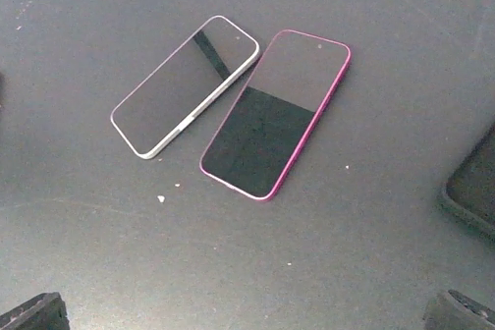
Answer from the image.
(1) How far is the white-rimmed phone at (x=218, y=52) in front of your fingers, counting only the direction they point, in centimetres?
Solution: Depth-wise, along the approach, the white-rimmed phone at (x=218, y=52) lies in front of the fingers by 29.6 centimetres.
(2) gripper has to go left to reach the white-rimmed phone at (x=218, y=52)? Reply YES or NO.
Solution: YES
